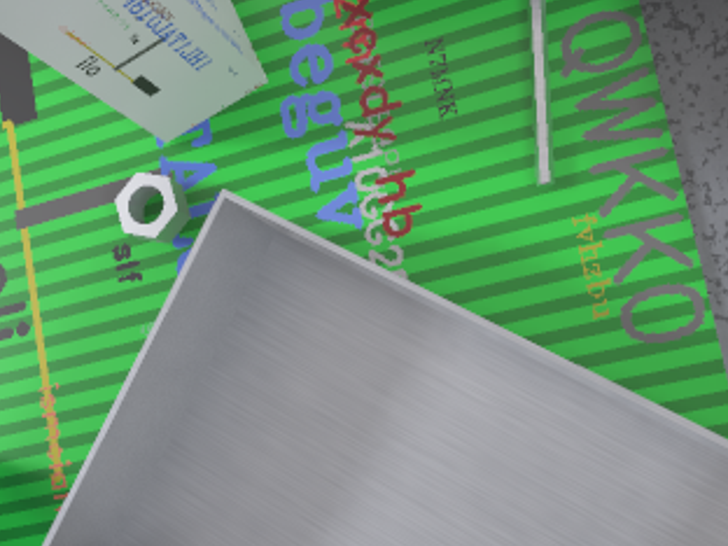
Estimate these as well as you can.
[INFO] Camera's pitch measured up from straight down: 18°
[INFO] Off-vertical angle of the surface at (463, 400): 90°
